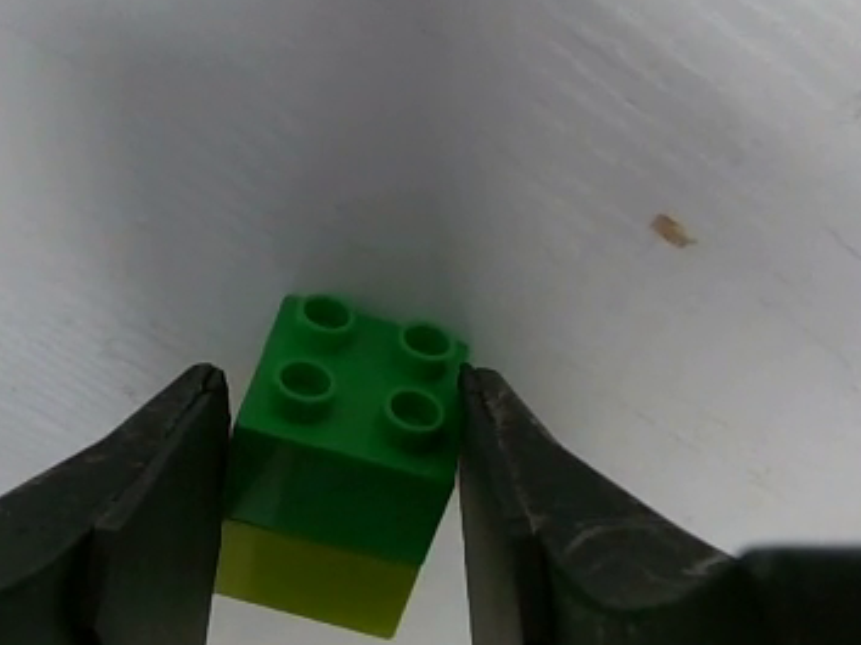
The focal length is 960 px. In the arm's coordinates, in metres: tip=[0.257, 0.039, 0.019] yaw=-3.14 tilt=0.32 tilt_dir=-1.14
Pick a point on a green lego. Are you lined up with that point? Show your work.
Green lego: pixel (351, 412)
Spot straight below the gripper: (344, 389)
Error right in the picture ≈ 0.003 m
Error up in the picture ≈ 0.004 m
Picture right, in the arm's axes = (cos(yaw), sin(yaw)) = (cos(-3.14), sin(-3.14)) = (-1.000, -0.002)
Picture up, in the arm's axes = (-sin(yaw), cos(yaw)) = (0.002, -1.000)
Move = error right · picture right + error up · picture up = 0.003 · (-1.000, -0.002) + 0.004 · (0.002, -1.000) = (-0.003, -0.004) m
Target = tip + move = (0.257, 0.039) + (-0.003, -0.004) = (0.254, 0.035) m
Distance to move = √((-0.003)² + (-0.004)²) = 0.005 m
Lined up (within 0.02 m)? 0.005 < 0.02, so yes
